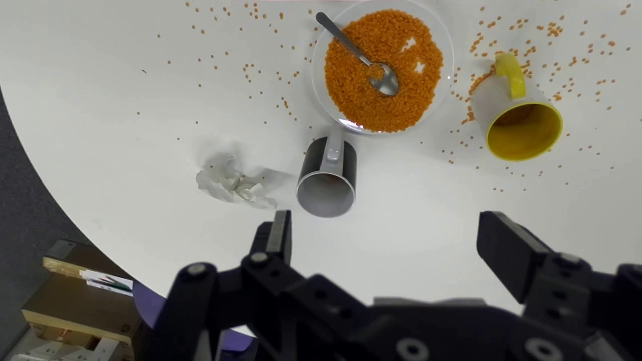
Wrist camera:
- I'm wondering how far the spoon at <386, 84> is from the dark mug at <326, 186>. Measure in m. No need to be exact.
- Best guess: 0.19 m.
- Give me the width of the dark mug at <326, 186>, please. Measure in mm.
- 80 mm
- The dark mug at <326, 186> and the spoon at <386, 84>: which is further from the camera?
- The dark mug, I'd say.
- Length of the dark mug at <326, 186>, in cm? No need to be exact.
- That's around 12 cm.
